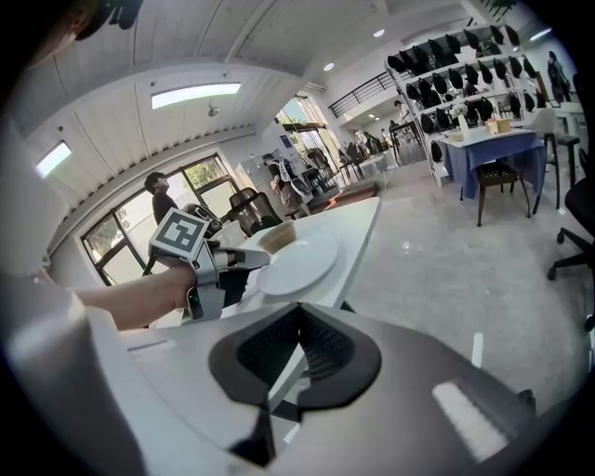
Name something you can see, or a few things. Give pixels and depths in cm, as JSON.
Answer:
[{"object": "large plate", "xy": [299, 263], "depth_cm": 24.9}]

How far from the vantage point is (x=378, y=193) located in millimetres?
2344

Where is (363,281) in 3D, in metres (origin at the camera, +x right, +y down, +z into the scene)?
(0.516, 0.388, 1.059)

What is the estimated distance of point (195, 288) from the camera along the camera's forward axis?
0.158m

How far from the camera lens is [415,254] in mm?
953

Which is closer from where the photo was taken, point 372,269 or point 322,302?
point 322,302

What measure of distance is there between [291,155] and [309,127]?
6.745 ft

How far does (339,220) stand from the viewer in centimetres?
33.1

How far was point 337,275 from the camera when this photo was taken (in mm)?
181

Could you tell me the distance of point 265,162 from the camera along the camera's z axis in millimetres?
2993

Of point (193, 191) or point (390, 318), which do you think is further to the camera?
point (193, 191)

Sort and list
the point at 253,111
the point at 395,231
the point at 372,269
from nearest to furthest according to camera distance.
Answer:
1. the point at 372,269
2. the point at 395,231
3. the point at 253,111

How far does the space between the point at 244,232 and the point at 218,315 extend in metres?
1.459

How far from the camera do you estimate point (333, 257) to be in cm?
20.6

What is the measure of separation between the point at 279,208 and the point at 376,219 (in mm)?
2935

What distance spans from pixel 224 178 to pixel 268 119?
185.9cm

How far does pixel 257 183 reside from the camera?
2820 mm

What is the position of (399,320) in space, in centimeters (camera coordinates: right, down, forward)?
(57.9, 50.9, 64.8)
